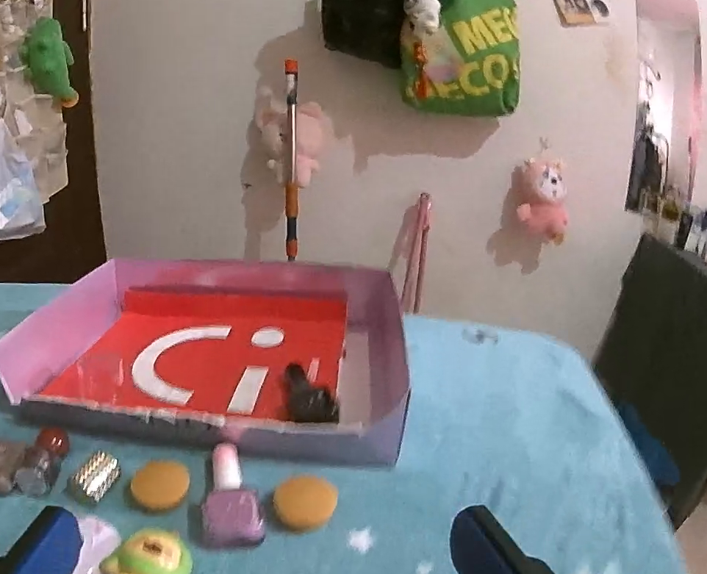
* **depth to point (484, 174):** 128.5 cm
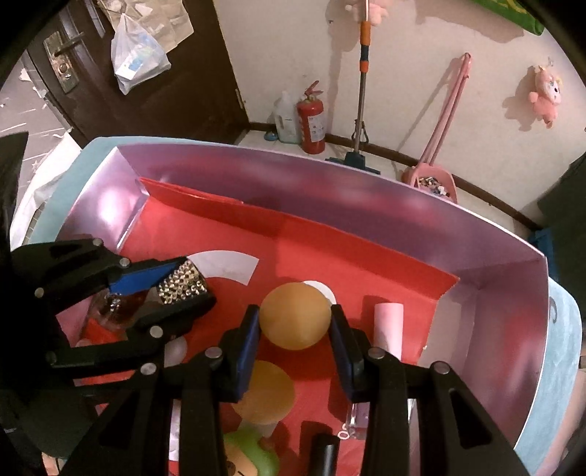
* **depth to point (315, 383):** 11.3 cm
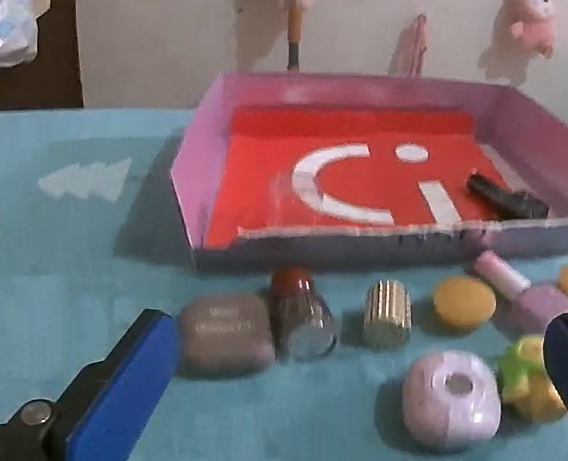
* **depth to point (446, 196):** 36.6 cm
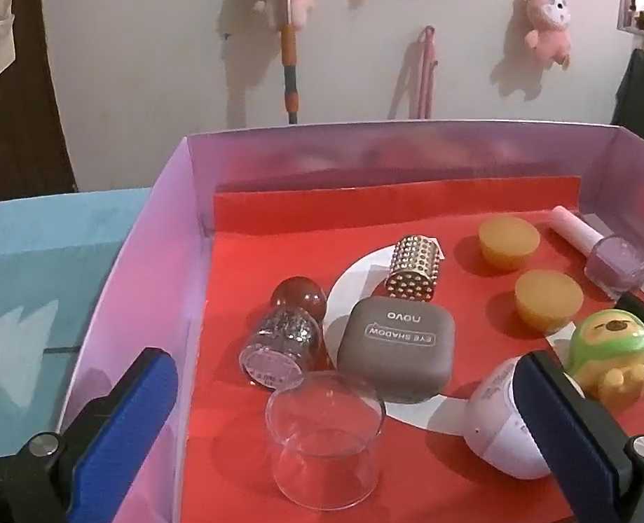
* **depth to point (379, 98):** 112.0 cm
